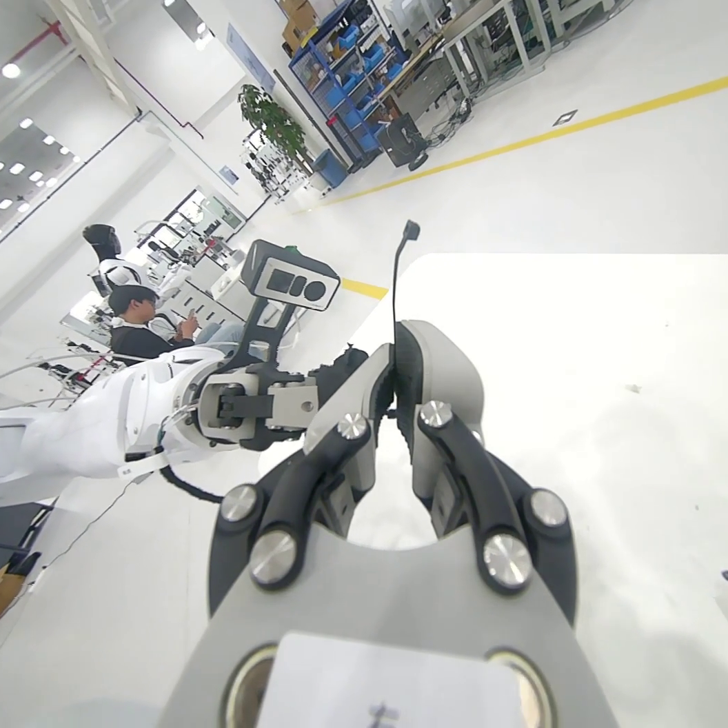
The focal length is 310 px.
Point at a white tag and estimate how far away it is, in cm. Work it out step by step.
Position in the image: (325, 681)
Opposite edges: (269, 680), (516, 680)
Span in the image = 516 − 269 = 247 px
Real span ≈ 3.5 cm
Depth = focal length × real span / span in the image = 310 × 3.5 / 247 = 4.4 cm
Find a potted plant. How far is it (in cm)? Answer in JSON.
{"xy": [260, 109], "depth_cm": 423.4}
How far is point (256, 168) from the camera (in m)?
5.344
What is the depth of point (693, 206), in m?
1.128
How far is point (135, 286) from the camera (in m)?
1.949
